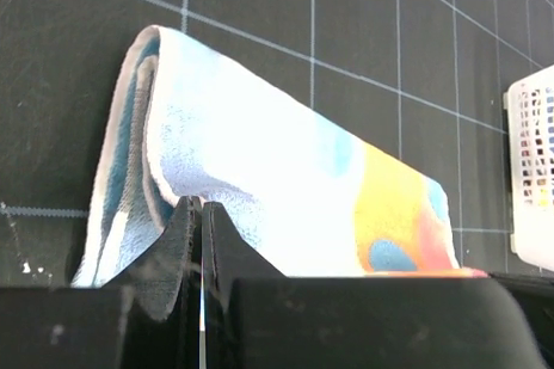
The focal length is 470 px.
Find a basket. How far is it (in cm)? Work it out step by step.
Location: (549, 105)
Edges: (548, 68), (548, 269)
Size in pixels = 269 - 68 = 201 px
Physical size: about 20.3 cm
Distance = focal length * physical size / size in pixels = 470 * 20.3 / 201 = 47.5 cm
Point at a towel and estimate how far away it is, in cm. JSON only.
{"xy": [324, 204], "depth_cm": 26.8}
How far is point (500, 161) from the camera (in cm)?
49.8
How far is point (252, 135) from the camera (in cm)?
24.2
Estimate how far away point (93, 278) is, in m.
0.198
